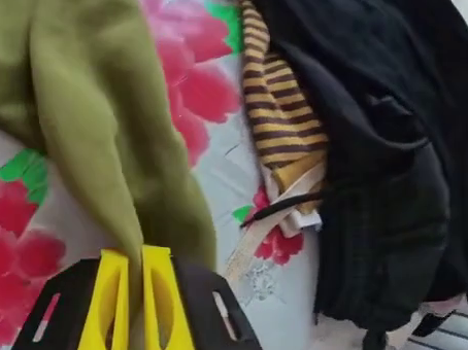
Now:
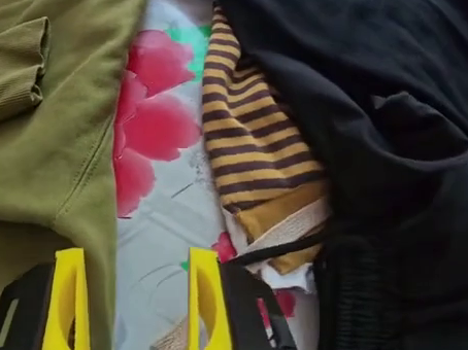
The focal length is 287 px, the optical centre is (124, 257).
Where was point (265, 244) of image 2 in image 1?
[291, 194]
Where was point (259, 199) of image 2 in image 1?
[288, 160]
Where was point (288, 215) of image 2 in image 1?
[304, 173]
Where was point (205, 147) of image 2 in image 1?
[247, 115]
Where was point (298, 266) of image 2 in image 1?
[311, 210]
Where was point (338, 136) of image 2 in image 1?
[347, 122]
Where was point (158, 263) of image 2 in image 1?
[217, 211]
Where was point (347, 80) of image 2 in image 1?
[349, 80]
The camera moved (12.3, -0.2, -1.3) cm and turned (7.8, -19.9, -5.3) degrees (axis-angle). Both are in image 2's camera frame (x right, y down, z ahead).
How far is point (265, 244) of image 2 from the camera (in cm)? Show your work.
Same point in image 1: (291, 194)
Lens distortion: too large to triangulate
Depth ≈ 17.5 cm
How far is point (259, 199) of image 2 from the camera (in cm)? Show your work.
Same point in image 1: (288, 160)
Lens distortion: too large to triangulate
Depth ≈ 17.3 cm
